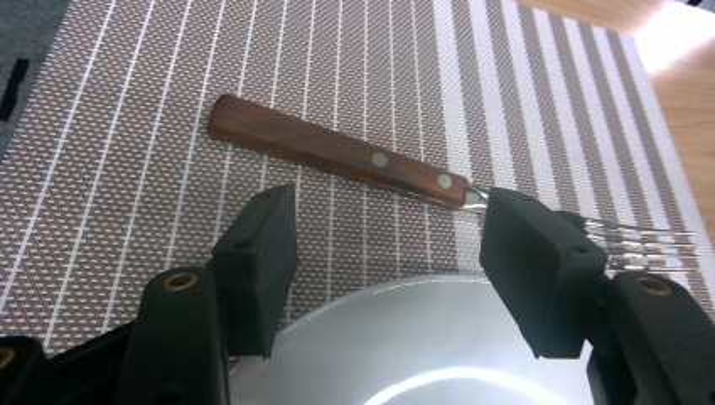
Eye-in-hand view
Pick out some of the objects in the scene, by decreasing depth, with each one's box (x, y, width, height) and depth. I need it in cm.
fork with wooden handle: [207, 94, 489, 178], 12.7 cm
white plate: [229, 275, 363, 130], 12.1 cm
brown striped placemat: [0, 0, 715, 353], 11.8 cm

